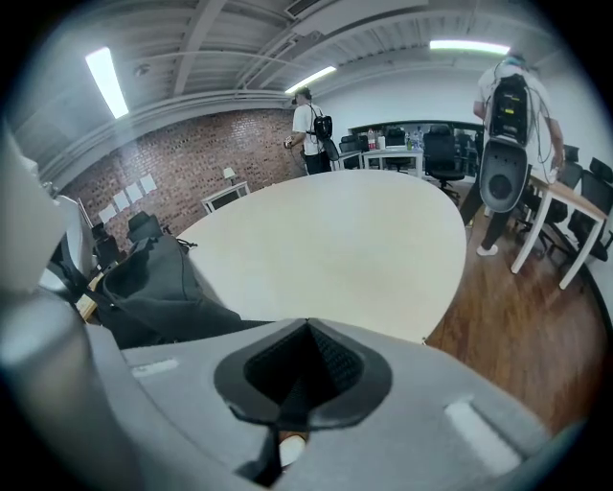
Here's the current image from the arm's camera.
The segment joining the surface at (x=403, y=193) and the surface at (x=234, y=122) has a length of 3.72 metres.
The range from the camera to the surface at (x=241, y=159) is 2.76 metres.
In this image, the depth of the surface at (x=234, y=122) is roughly 2.35 metres.
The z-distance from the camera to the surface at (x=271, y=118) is 2.94 metres.
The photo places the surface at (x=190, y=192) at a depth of 2.16 metres.
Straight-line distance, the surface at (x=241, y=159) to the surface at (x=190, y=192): 1.31 metres.
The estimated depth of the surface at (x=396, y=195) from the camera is 0.31 metres.
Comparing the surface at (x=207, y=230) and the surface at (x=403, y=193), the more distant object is the surface at (x=207, y=230).
